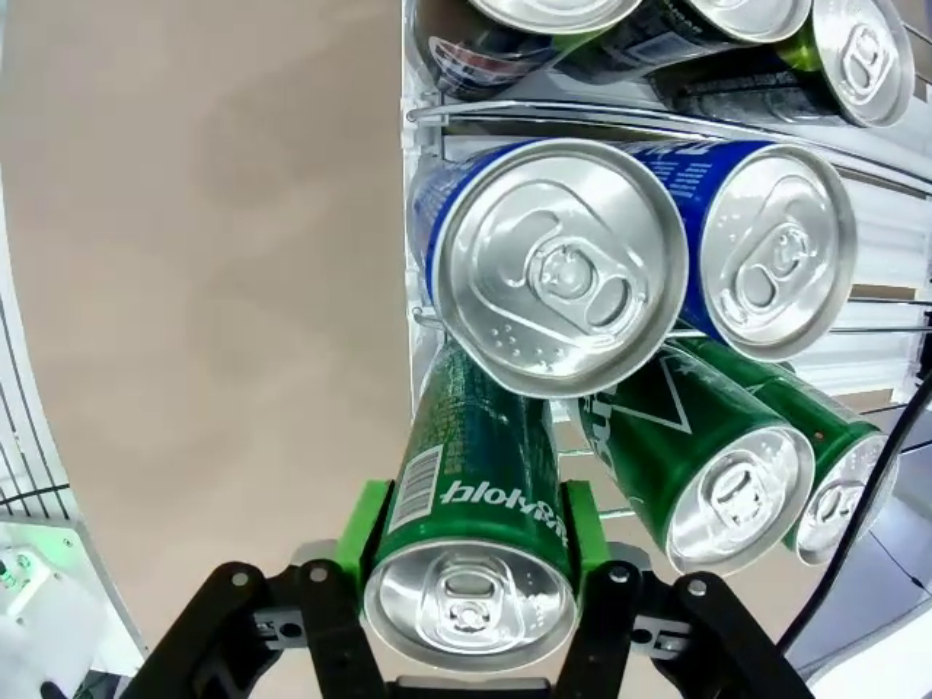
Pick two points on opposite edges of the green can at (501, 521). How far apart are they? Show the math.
Real size ≈ 4.2 cm
Edges: (394, 491), (567, 540)
Size in the image = √((567 − 394)² + (540 − 491)²) = 180 px
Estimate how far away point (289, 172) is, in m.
0.213
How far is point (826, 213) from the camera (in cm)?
10.2
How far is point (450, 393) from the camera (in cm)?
15.5
